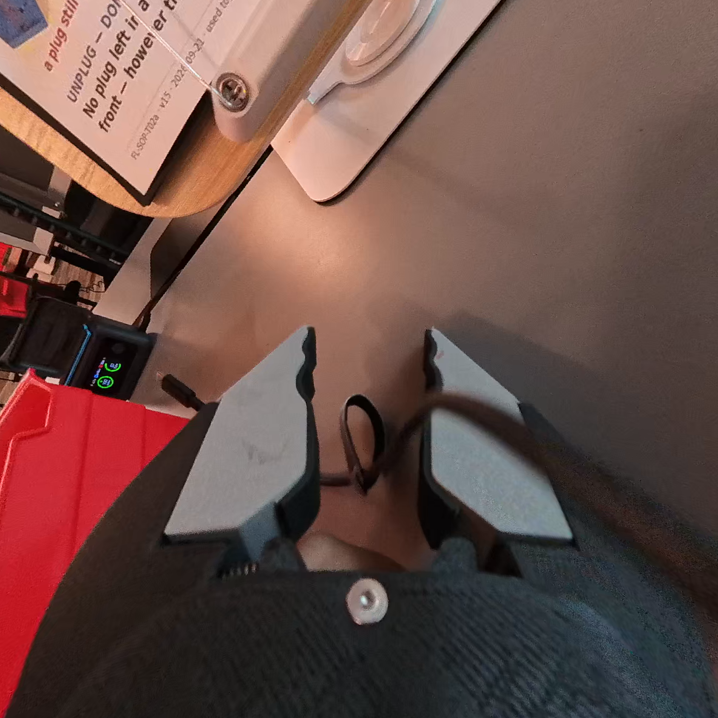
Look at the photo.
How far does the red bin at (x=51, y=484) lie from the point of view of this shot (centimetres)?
14.9 centimetres.
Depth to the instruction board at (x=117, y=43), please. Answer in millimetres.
133 millimetres.
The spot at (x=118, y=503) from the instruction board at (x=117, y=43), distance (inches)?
6.5 inches.
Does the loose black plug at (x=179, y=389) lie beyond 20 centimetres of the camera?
Yes.
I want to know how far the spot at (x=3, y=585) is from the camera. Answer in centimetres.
12.2 centimetres.
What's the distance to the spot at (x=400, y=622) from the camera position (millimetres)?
47 millimetres.
